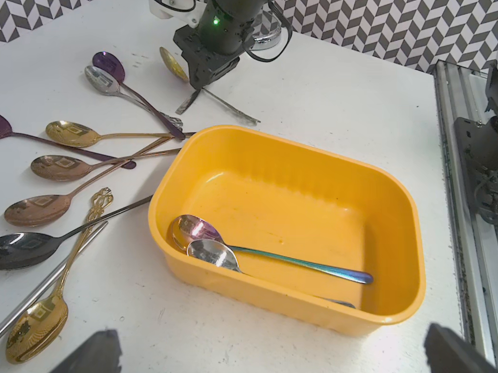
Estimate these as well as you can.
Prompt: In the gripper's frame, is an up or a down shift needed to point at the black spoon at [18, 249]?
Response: Down

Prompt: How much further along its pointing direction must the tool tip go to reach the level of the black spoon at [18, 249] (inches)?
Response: 6.1 in

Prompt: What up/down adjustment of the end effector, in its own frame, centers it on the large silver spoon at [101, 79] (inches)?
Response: Down by 1.4 in

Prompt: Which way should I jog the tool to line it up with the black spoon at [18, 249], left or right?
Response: Left

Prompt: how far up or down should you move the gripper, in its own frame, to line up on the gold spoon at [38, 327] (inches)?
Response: Down by 5.4 in

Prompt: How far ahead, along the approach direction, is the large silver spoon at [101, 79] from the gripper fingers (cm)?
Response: 39.2 cm

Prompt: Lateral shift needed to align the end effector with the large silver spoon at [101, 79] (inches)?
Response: Left by 8.5 in

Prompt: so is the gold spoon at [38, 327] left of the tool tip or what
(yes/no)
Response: Yes

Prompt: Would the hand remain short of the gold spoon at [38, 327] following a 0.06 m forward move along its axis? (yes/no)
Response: Yes

